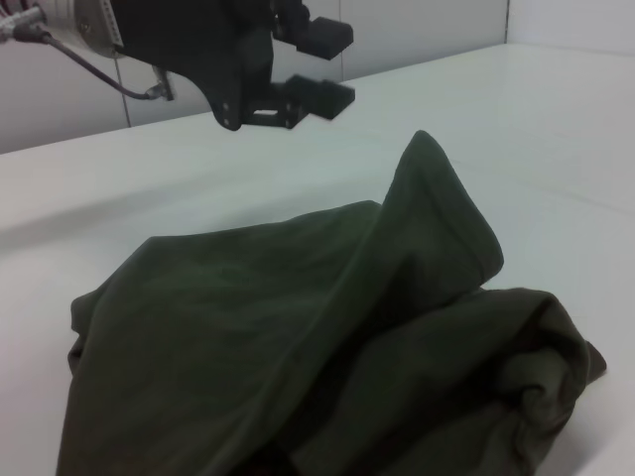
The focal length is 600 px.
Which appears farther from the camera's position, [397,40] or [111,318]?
[397,40]

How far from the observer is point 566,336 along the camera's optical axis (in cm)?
27.0

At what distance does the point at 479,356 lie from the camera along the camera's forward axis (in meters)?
0.268

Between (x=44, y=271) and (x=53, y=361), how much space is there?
0.429ft

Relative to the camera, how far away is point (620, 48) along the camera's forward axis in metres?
1.056

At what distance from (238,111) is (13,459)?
0.811ft

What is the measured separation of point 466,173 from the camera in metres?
0.612

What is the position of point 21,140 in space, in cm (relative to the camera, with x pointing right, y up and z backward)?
(-40.7, 13.4, -81.9)

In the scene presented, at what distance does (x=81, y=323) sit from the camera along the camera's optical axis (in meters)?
0.367

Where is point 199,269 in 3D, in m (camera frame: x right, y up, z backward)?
(-0.077, -0.018, -0.376)

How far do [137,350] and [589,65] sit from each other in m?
0.965

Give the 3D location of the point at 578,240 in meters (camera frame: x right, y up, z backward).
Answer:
(0.195, -0.001, -0.462)

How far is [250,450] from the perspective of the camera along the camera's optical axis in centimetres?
24.0

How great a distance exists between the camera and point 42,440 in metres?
0.307

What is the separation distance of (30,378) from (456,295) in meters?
0.250

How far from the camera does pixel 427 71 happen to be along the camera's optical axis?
108.1 centimetres

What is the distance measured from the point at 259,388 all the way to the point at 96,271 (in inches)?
9.87

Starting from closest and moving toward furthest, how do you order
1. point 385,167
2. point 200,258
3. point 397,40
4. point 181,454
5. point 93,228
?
1. point 181,454
2. point 200,258
3. point 93,228
4. point 385,167
5. point 397,40

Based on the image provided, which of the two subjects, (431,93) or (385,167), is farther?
(431,93)

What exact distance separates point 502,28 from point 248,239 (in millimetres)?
995

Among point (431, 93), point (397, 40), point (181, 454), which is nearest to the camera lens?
point (181, 454)

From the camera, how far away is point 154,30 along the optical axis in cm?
38.7

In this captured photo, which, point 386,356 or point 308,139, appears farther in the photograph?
point 308,139
